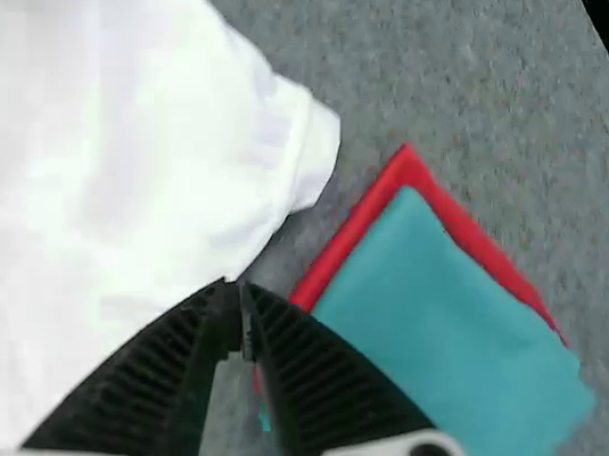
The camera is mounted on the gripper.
Q: Could you work out the distance between point (369, 438) and point (518, 424)?
(a) 17 cm
(b) 9 cm
(c) 12 cm
(d) 24 cm
A: d
Q: Is point (146, 240) located more distant from the camera compared to point (518, 424)?
(a) No
(b) Yes
A: a
Q: Looking at this photo, what's the depth of point (110, 275)?
(a) 34 cm
(b) 73 cm
(c) 23 cm
(d) 50 cm
A: c
Q: What's the camera's distance to point (369, 438)?
(a) 18 cm
(b) 8 cm
(c) 4 cm
(d) 39 cm
A: b
Q: How far into the scene is point (309, 231), counting from the camera?
(a) 68 cm
(b) 43 cm
(c) 28 cm
(d) 106 cm
A: c
